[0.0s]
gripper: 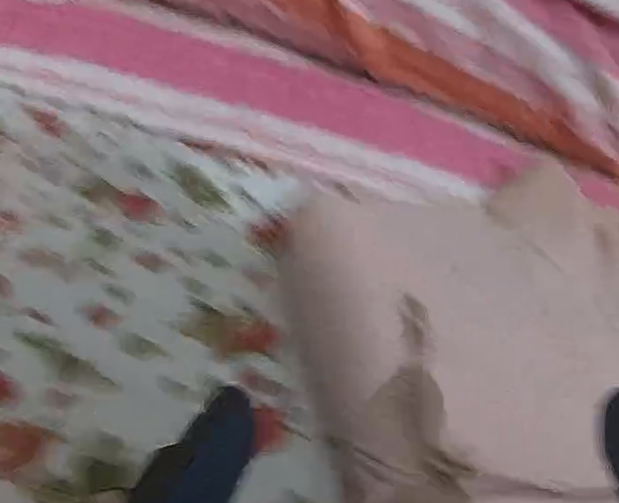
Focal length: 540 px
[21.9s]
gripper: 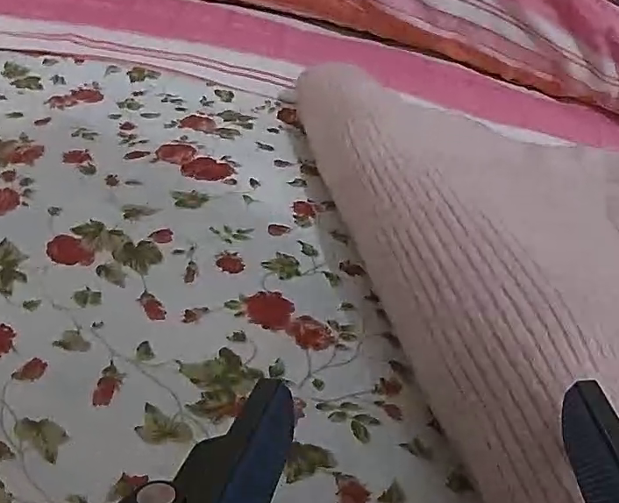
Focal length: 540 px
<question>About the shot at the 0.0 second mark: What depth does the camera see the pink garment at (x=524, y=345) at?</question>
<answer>roughly 20.6 cm</answer>
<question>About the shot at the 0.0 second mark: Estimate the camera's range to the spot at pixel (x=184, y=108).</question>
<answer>roughly 27.6 cm</answer>
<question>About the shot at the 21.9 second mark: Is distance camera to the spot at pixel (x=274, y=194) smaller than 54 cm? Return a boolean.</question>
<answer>true</answer>
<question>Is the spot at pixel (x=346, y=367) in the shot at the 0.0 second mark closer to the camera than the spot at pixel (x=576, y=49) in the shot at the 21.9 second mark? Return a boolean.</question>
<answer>true</answer>
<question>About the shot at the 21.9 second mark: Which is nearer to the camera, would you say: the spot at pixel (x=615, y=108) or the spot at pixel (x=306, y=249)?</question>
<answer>the spot at pixel (x=306, y=249)</answer>
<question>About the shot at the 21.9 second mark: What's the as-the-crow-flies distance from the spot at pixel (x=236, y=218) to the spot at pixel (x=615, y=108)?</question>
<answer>roughly 38.1 cm</answer>
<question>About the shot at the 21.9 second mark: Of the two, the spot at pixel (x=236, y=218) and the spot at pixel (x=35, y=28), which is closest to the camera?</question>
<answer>the spot at pixel (x=236, y=218)</answer>
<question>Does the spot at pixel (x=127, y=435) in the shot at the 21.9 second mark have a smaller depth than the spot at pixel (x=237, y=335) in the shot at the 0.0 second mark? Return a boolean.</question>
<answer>true</answer>
